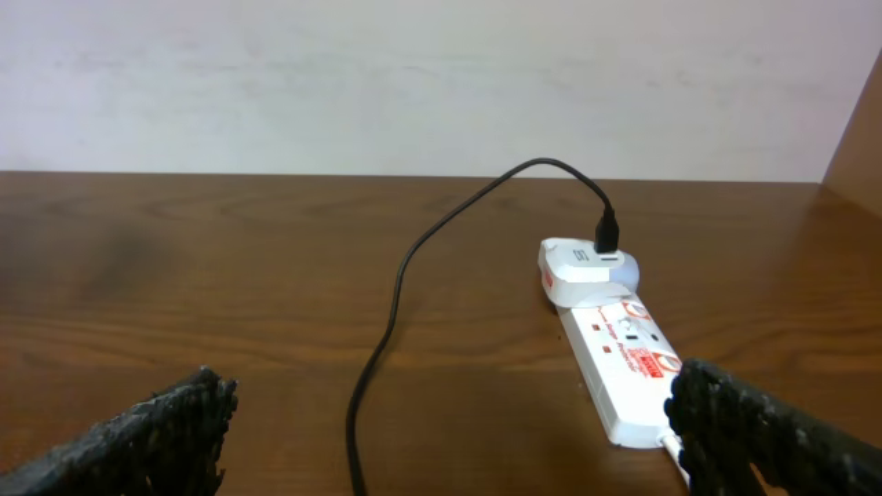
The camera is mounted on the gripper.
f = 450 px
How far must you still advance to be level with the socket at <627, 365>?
0.162 meters.
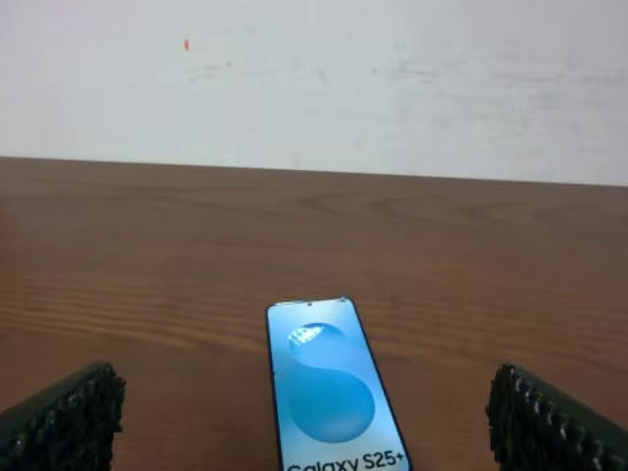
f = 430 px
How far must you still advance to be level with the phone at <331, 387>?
0.141 meters.
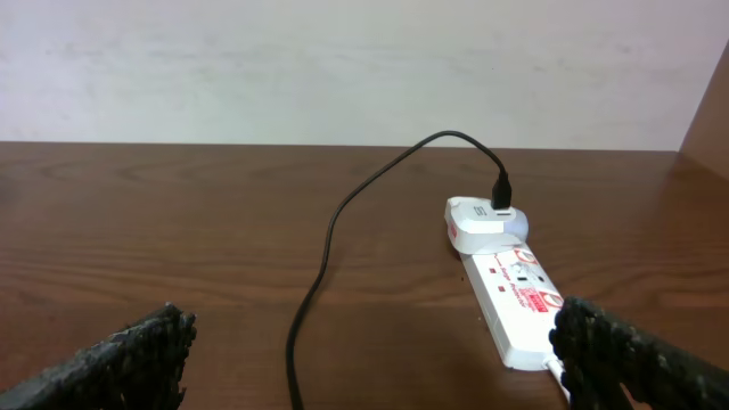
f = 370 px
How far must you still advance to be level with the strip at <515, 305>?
0.159 meters.
